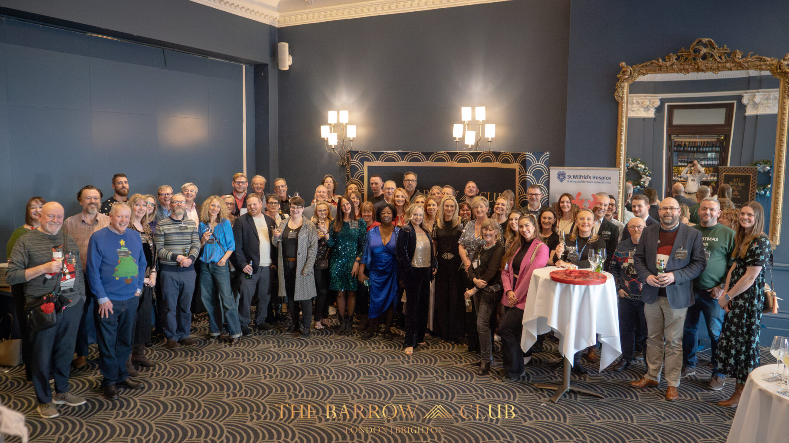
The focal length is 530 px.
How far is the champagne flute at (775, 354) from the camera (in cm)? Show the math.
Edges: (783, 336), (778, 373)
Physical size ≈ 18.1 cm
Size in pixels = √((783 − 778)² + (373 − 336)²) = 37 px
Depth = focal length × physical size / size in pixels = 530 × 18.1 / 37 = 259.3 cm
